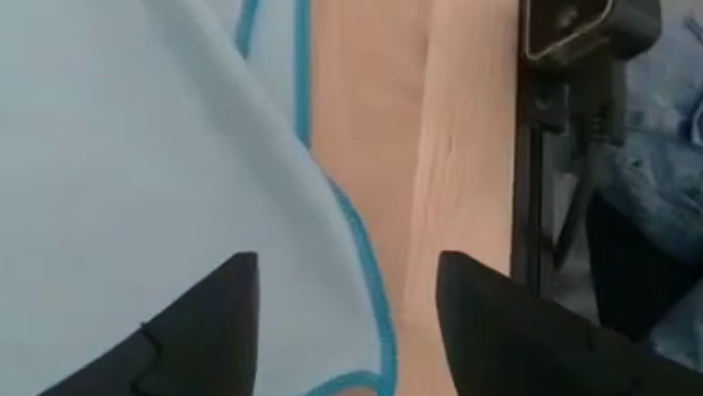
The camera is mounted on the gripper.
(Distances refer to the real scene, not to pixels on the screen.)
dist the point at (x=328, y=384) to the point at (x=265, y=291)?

The distance of the point at (x=328, y=384) from the point at (x=265, y=291) is about 0.036 m.

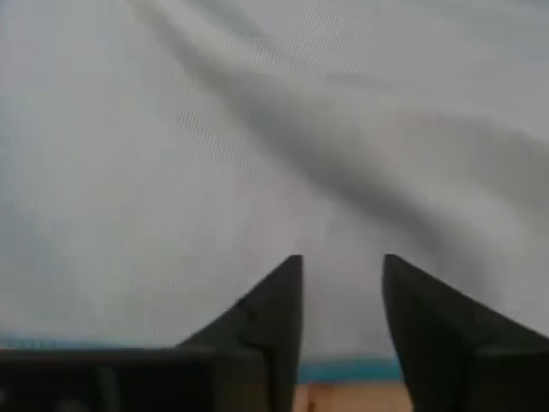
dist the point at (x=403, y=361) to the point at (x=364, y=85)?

The distance of the point at (x=403, y=361) from the point at (x=364, y=85) is about 0.113 m.

